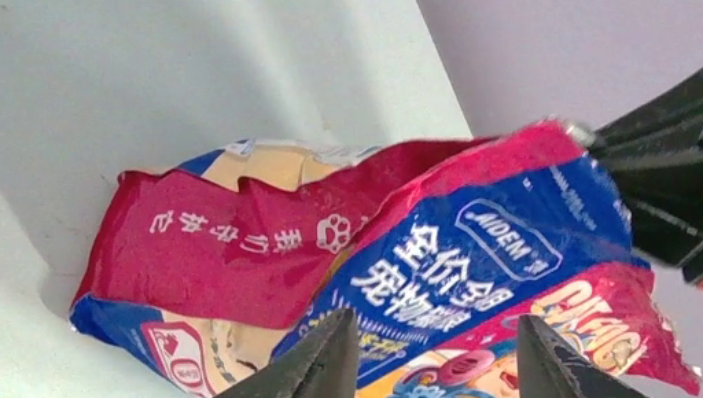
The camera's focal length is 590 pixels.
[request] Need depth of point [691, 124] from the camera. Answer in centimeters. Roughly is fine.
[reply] Its depth is about 20 cm.
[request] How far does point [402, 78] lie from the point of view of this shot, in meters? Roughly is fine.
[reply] The depth is 0.69 m.
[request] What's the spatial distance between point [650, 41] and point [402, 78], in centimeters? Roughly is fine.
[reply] The distance is about 30 cm.
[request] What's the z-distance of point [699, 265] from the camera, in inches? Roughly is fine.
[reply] Roughly 9 in.
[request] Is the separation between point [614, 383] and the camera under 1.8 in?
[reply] no
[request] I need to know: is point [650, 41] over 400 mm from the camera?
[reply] yes
